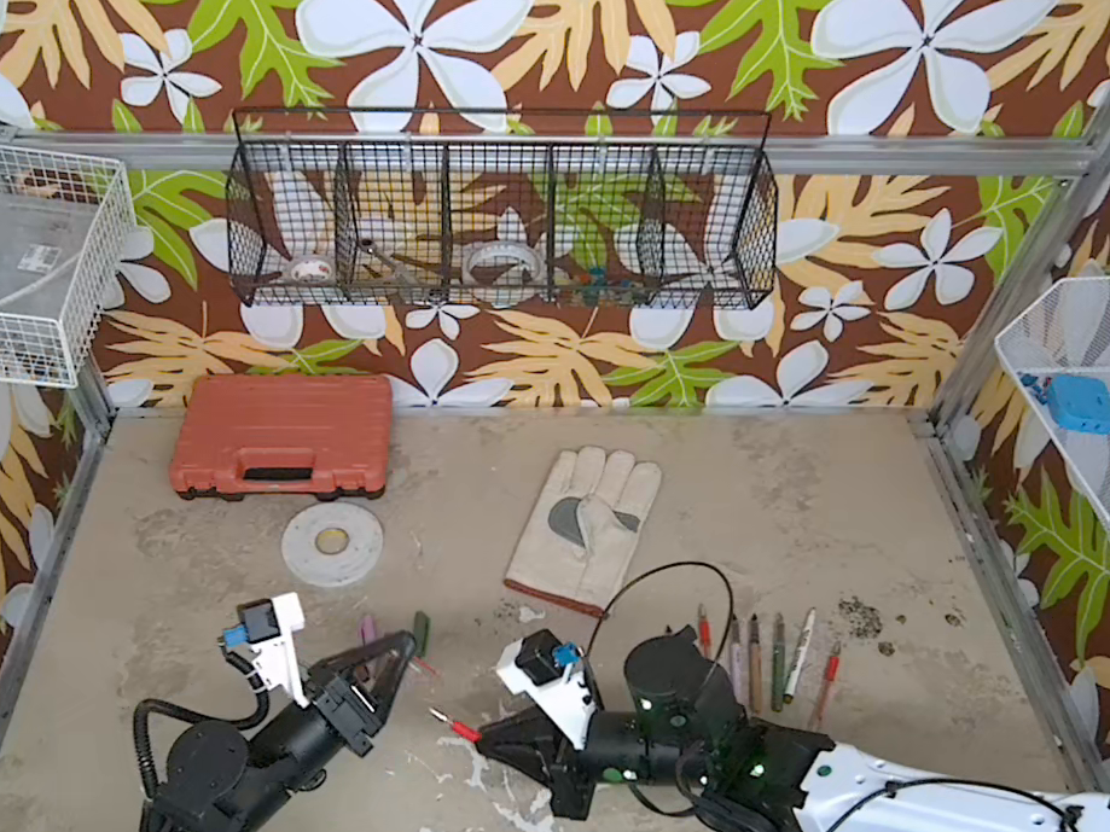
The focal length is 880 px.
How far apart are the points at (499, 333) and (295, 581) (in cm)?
41.3
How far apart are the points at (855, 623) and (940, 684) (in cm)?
10.6
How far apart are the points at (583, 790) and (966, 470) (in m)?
0.843
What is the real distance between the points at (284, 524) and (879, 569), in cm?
73.1
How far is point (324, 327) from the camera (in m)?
1.153
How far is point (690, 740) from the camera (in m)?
0.630
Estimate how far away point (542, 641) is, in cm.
66.9
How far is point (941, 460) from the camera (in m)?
1.213
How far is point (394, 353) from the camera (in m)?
1.190
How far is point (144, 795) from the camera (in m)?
0.608
